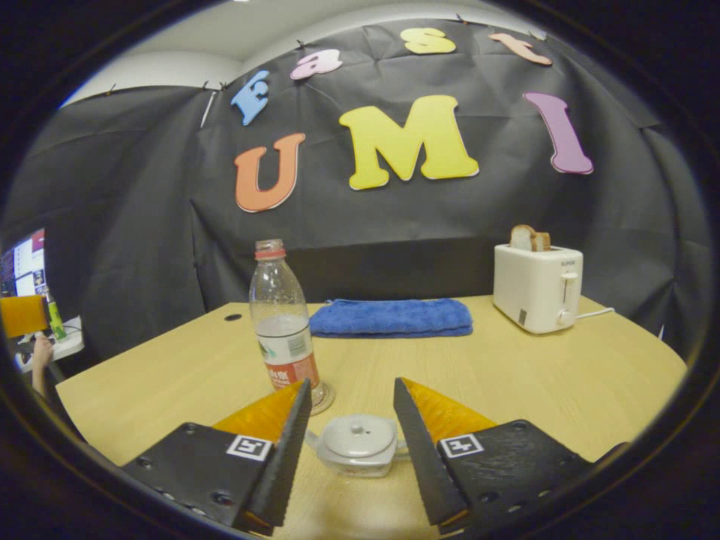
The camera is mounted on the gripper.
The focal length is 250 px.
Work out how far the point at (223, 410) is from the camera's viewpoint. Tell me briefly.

Maybe 22.8 centimetres.

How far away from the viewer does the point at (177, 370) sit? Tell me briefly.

Approximately 31.6 centimetres.

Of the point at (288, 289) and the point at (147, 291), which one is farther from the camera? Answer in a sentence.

My answer is the point at (147, 291).

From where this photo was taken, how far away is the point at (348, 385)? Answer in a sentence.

The point at (348, 385) sits about 29.8 centimetres away.

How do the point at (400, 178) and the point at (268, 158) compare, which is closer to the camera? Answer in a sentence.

The point at (400, 178) is nearer the lens.

